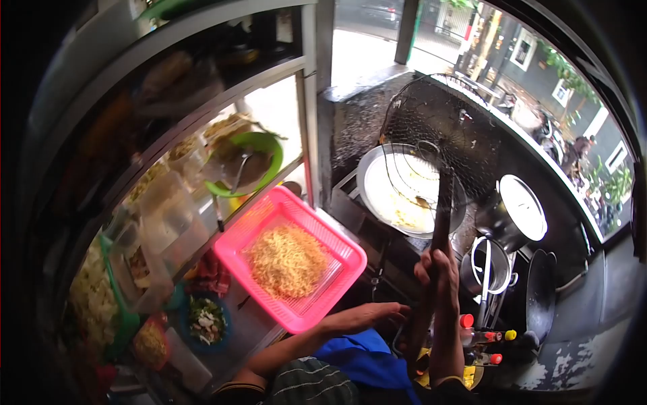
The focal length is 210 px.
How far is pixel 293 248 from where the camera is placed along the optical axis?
2.010 ft

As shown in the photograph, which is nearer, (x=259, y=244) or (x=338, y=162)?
(x=259, y=244)

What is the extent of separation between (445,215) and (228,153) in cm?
54.1

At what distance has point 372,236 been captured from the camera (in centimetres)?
89.6

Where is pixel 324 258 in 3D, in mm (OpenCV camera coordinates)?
(-21, 152, 644)

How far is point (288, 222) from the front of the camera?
28.01 inches

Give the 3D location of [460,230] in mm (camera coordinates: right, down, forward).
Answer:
(560, 89, 770)

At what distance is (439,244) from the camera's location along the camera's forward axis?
0.35 metres

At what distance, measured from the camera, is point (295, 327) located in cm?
46.7

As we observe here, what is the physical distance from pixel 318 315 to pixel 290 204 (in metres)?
0.35

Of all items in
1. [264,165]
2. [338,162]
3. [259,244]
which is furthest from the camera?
[338,162]

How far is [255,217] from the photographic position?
2.131ft

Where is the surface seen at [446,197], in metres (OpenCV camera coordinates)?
(0.225, -0.026, 0.360)

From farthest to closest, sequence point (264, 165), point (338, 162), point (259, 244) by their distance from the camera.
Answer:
point (338, 162) → point (259, 244) → point (264, 165)

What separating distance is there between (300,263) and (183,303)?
456mm

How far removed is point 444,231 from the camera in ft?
1.15

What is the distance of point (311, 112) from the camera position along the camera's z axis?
395 millimetres

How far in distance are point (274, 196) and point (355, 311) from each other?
1.589 feet

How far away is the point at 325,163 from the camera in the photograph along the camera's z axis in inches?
32.98

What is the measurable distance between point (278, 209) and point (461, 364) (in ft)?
2.32

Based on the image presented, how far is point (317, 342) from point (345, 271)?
1.018ft
